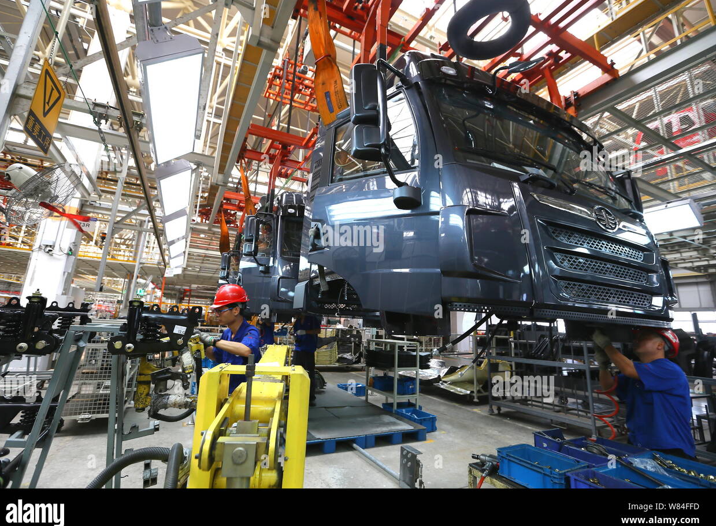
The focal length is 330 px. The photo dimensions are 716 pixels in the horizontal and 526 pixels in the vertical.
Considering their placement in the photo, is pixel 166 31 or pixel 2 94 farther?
pixel 166 31

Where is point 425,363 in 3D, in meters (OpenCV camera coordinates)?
(1.31, 1.98, 6.53)

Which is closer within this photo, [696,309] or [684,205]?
[684,205]

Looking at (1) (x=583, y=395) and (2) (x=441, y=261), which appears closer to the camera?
(2) (x=441, y=261)

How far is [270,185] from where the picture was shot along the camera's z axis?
797 cm

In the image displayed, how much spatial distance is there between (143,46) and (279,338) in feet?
34.9

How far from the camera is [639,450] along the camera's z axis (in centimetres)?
262

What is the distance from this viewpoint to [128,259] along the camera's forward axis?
36.8 ft

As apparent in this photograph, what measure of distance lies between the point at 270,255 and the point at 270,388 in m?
4.85

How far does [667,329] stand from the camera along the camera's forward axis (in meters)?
2.94

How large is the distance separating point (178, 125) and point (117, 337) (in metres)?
2.97

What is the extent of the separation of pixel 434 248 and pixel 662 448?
2608 millimetres

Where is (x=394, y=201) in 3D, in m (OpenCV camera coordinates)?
(0.26, -0.44, 2.39)

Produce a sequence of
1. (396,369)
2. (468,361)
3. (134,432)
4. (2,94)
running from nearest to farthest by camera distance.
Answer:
(2,94)
(134,432)
(396,369)
(468,361)

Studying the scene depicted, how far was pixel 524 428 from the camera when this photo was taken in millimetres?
5460

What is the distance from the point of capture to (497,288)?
2.12 meters

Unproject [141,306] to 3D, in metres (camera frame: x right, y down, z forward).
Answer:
(-1.47, 0.29, 2.22)

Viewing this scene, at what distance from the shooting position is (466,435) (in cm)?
487

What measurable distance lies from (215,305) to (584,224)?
3.27 metres

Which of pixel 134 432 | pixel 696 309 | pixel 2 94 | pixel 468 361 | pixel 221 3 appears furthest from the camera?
pixel 696 309

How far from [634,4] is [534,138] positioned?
11.1 ft

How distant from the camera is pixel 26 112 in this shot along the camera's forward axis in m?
2.07

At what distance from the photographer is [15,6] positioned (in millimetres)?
8293
